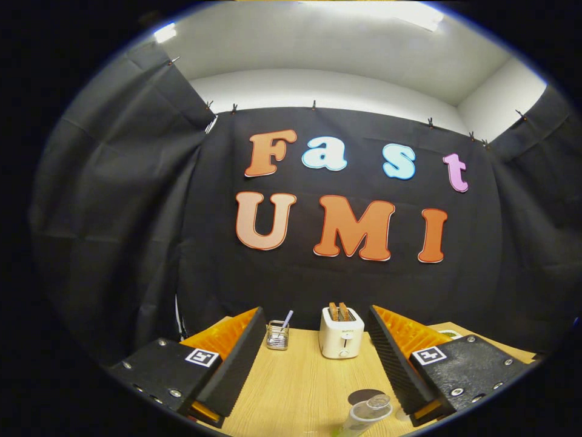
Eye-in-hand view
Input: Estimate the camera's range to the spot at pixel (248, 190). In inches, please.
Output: ~36.9 inches.
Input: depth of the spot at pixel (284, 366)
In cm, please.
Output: ~39.9 centimetres.
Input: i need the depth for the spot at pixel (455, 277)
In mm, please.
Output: ~693 millimetres.
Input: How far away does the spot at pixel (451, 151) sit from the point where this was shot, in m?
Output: ~0.847 metres.
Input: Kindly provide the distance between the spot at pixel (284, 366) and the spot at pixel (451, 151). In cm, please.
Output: ~143.9 centimetres.
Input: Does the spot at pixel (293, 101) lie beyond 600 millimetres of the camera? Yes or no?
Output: Yes.
